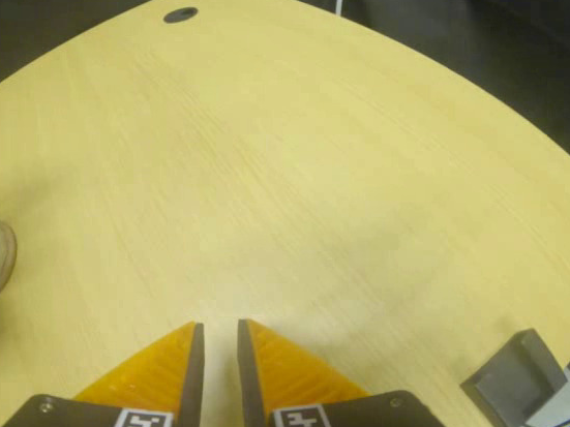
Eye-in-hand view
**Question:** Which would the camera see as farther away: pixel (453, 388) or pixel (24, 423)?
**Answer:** pixel (453, 388)

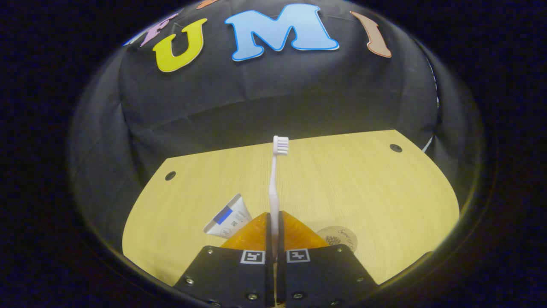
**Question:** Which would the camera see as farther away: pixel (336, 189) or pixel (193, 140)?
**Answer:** pixel (193, 140)

